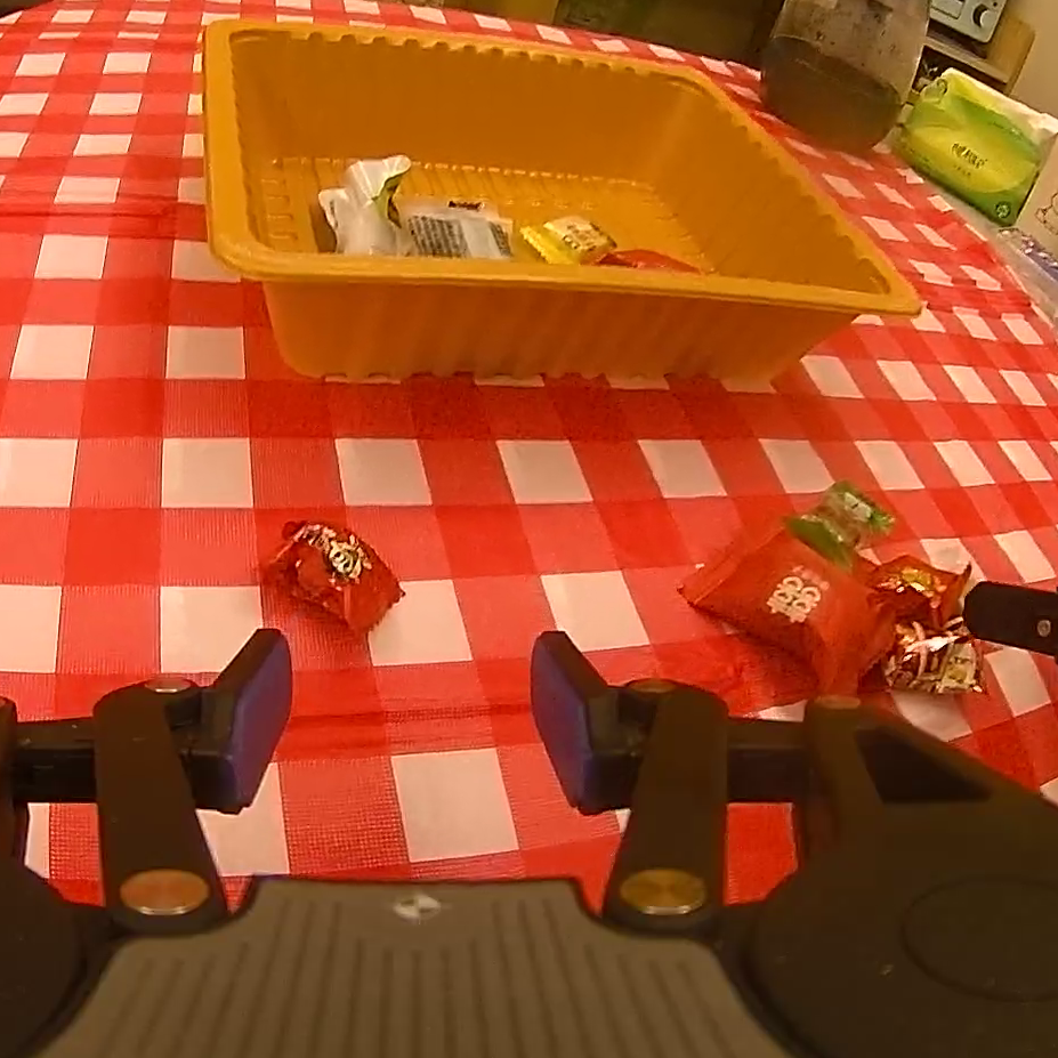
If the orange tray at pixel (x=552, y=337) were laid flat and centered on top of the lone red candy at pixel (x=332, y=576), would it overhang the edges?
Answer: Yes
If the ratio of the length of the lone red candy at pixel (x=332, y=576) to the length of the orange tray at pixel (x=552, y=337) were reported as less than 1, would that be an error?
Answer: No
